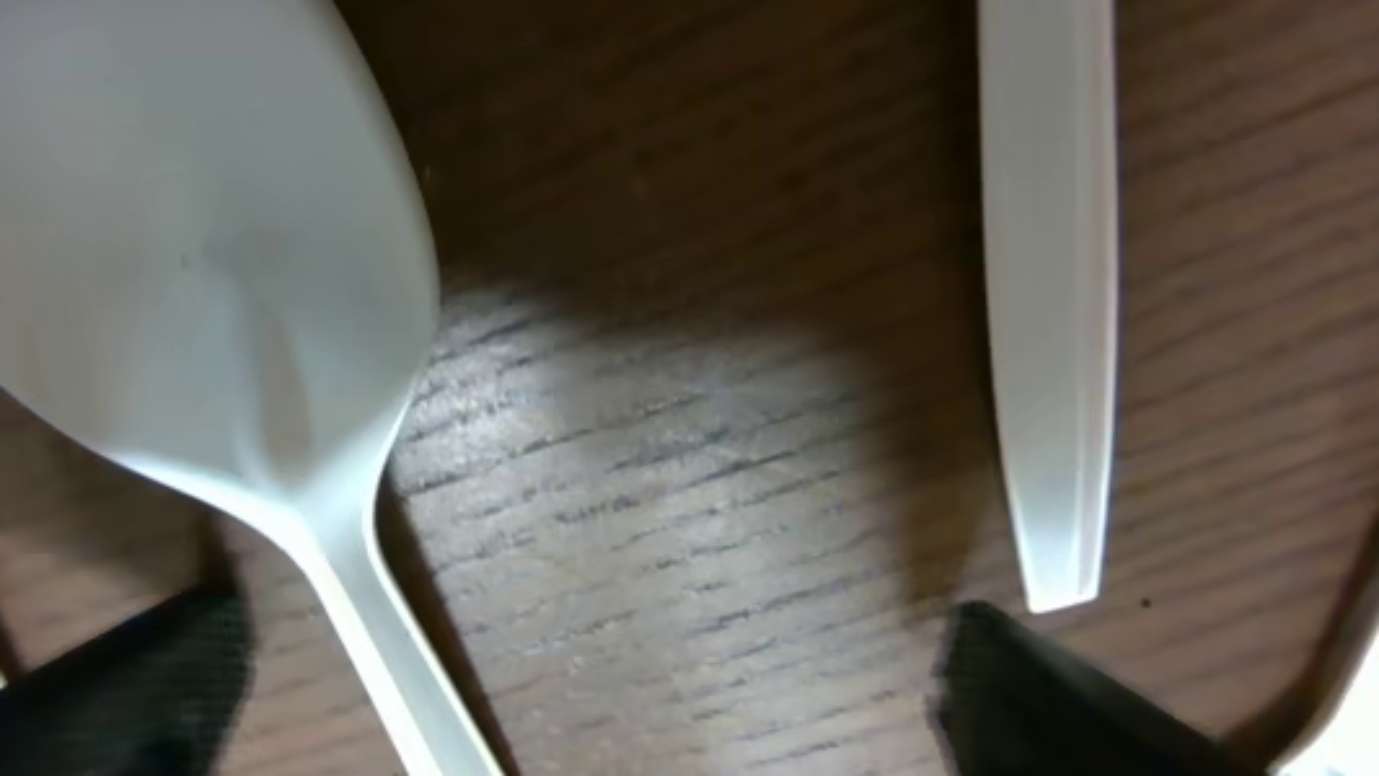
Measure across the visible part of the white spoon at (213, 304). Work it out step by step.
Actual span ~ 3.8 cm
Edges: (55, 426), (404, 159)
Span in the image = sqrt((404 - 55)**2 + (426 - 159)**2) = 439 px
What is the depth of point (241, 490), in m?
0.08
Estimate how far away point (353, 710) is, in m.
0.10
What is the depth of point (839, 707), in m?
0.11
